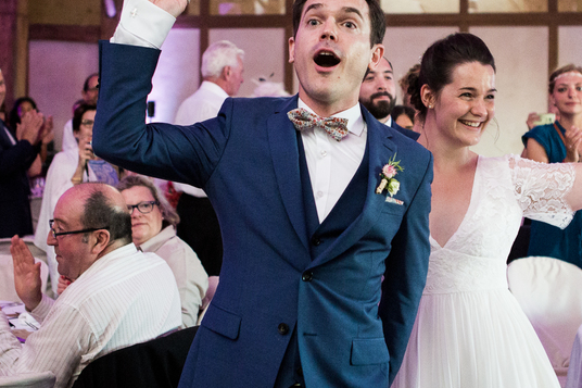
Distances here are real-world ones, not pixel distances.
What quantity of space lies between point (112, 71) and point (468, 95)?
41.4 inches

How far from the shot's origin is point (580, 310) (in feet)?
10.6

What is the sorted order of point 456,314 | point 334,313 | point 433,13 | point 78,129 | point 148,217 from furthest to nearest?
point 433,13 > point 78,129 > point 148,217 > point 456,314 > point 334,313

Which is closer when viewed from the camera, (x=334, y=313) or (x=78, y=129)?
(x=334, y=313)

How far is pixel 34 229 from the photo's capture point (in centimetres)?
613

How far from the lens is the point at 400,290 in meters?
1.74

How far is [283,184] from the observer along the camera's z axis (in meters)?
1.55

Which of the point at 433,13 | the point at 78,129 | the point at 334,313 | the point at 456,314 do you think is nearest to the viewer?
the point at 334,313

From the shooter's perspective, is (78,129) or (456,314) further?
(78,129)

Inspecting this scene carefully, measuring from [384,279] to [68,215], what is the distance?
1.17 meters

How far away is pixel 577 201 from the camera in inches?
86.0

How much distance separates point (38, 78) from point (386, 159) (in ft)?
35.3

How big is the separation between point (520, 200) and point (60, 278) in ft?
5.00

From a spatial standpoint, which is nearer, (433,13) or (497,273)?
(497,273)

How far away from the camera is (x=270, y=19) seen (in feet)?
36.4

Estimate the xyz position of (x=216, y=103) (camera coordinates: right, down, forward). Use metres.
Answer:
(-0.40, -0.49, 4.86)

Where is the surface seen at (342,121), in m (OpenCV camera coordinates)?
(0.10, -0.13, 1.62)

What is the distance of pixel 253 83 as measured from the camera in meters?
10.8

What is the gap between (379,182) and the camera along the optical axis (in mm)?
1584

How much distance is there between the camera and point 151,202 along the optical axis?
3489 mm

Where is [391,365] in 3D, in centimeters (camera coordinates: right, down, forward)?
(20, 34, 177)

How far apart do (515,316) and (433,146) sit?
0.48 metres

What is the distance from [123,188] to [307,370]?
215 cm
